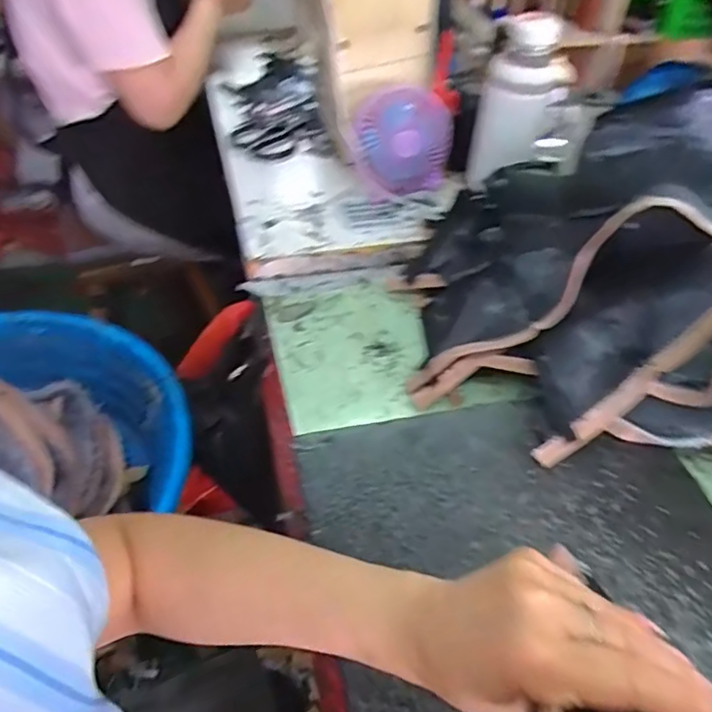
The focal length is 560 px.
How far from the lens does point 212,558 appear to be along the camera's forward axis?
0.322m

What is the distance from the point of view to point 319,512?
44.8 centimetres

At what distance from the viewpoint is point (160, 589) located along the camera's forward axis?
0.309 meters

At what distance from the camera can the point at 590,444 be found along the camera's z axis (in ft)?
1.648

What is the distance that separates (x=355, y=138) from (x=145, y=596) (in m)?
0.624

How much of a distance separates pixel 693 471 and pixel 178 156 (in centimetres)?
86.9

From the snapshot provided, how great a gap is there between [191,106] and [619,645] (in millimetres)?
938

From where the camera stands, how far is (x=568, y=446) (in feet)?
1.610

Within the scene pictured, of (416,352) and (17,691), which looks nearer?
(17,691)

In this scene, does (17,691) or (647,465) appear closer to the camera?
(17,691)

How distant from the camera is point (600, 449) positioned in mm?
504

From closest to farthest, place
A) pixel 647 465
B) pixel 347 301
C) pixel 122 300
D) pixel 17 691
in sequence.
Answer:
pixel 17 691
pixel 647 465
pixel 347 301
pixel 122 300

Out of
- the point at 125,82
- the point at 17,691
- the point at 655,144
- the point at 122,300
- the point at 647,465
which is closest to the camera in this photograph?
the point at 17,691

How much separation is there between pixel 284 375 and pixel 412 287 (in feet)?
0.641

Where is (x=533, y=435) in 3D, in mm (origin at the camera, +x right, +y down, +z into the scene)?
(163, 73, 509)

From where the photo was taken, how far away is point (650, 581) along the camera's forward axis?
41.6cm

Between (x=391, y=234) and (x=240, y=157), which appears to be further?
(x=240, y=157)

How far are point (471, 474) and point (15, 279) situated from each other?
5.148ft

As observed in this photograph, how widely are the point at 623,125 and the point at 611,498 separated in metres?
0.378

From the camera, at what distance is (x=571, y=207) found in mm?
607

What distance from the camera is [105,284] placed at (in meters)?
1.117

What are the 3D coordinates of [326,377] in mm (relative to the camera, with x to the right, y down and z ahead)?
(-31, 23, 587)

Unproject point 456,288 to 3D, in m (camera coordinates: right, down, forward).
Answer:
(0.117, -0.078, 0.652)
